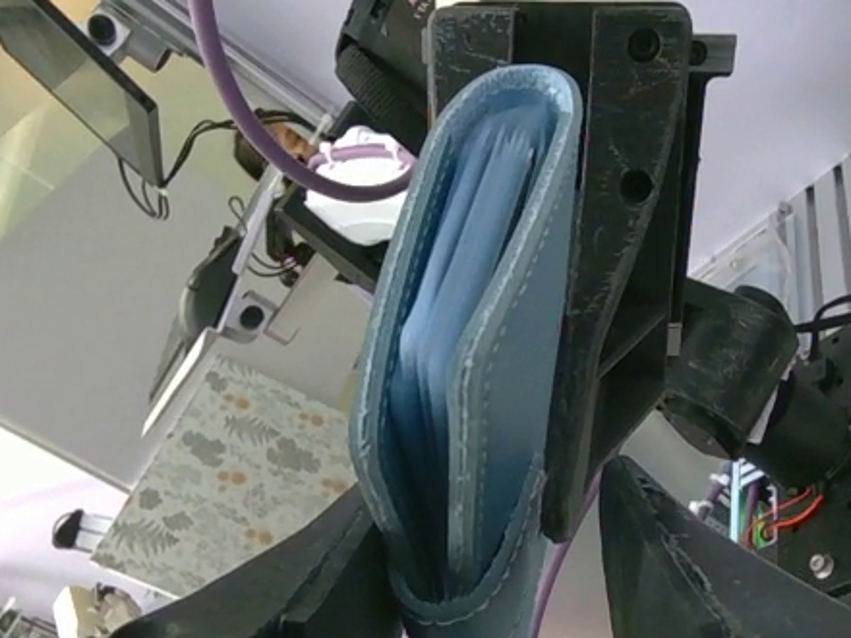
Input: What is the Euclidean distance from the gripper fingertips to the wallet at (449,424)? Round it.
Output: 4 centimetres.
